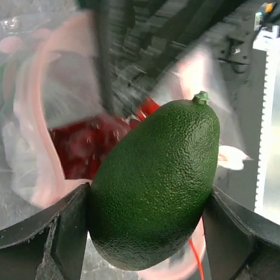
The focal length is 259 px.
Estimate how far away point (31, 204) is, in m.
0.332
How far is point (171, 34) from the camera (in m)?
0.079
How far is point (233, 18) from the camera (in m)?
0.081
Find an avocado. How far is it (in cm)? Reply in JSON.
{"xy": [156, 185], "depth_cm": 11.1}
